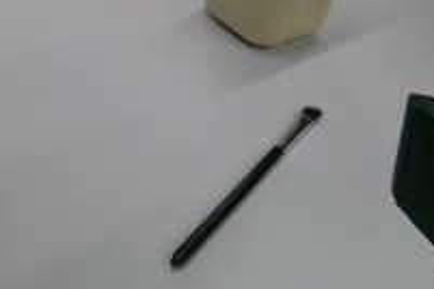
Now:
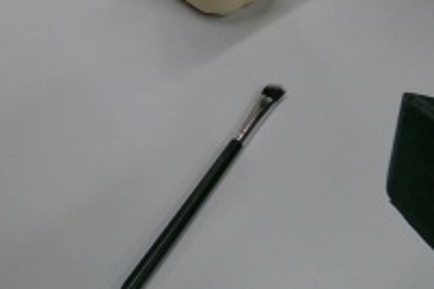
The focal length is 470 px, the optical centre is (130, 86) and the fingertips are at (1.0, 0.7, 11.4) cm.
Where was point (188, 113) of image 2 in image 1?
[235, 123]
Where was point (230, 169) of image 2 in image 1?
[272, 171]
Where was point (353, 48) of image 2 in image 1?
[386, 83]
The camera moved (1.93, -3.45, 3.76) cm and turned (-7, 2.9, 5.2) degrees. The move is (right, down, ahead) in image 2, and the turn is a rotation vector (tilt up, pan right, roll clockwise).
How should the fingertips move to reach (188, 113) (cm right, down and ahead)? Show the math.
Same point in image 1: (235, 123)
Lens distortion: small
Without the rotation = (235, 123) rotated by (7, -2.9, -5.2) degrees = (210, 57)
Shift in y = 57 - 113 = -56 px
Pixels from centre = 57 - 86 = -29 px
Depth = (focal length * move down - pixels from centre * move ahead) / shift = (470 * (-3.45) - (-29) * 3.76) / (-56) = (-1621.5 - (-109.04)) / (-56) = -1512.46 / (-56) = 27.0 cm
Right of the camera = (x - centre x) * depth / focal length = (188 - 130) * 27.0 / 470 = 3.3 cm
Down from the camera = (y - centre y) * depth / focal length = (113 - 86) * 27.0 / 470 = 1.6 cm
From the fingertips = (right, down, depth) - fingertips = (3.3, 1.6, 27.0) - (1.0, 0.7, 11.4) = (2.3, 0.9, 15.6) cm
Between the fingers? no
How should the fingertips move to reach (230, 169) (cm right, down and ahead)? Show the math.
Same point in image 1: (272, 171)
Lens distortion: small
Without the rotation = (272, 171) rotated by (7, -2.9, -5.2) degrees = (249, 100)
Shift in y = 100 - 169 = -69 px
Pixels from centre = 100 - 86 = 14 px
Depth = (focal length * move down - pixels from centre * move ahead) / shift = (470 * (-3.45) - 14 * 3.76) / (-69) = (-1621.5 - 52.64) / (-69) = -1674.14 / (-69) = 24.3 cm
Right of the camera = (x - centre x) * depth / focal length = (230 - 130) * 24.3 / 470 = 5.2 cm
Down from the camera = (y - centre y) * depth / focal length = (169 - 86) * 24.3 / 470 = 4.3 cm
From the fingertips = (right, down, depth) - fingertips = (5.2, 4.3, 24.3) - (1.0, 0.7, 11.4) = (4.2, 3.6, 12.9) cm
Between the fingers? no
